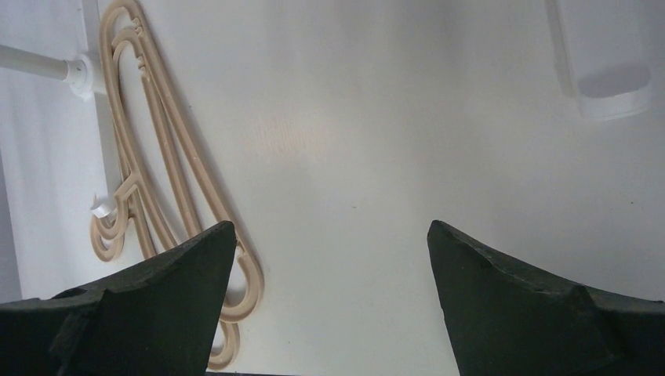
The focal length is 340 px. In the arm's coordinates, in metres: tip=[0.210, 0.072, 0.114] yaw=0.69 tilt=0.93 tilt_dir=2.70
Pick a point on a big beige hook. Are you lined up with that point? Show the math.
Big beige hook: pixel (135, 197)
Spot straight below the gripper: (408, 200)
Gap right in the picture ≈ -0.344 m
Gap up in the picture ≈ -0.016 m
Picture right, in the arm's axes = (cos(yaw), sin(yaw)) = (cos(0.69), sin(0.69)) = (0.771, 0.637)
Picture up, in the arm's axes = (-sin(yaw), cos(yaw)) = (-0.637, 0.771)
Move = gap right × picture right + gap up × picture up = -0.344 × (0.771, 0.637) + (-0.016) × (-0.637, 0.771) = (-0.255, -0.231) m
Target = tip + move = (0.210, 0.072) + (-0.255, -0.231) = (-0.045, -0.159) m
Length of the move = √((-0.255)² + (-0.231)²) = 0.344 m
Lined up (within 0.02 m)? 0.344 ≥ 0.02, so no
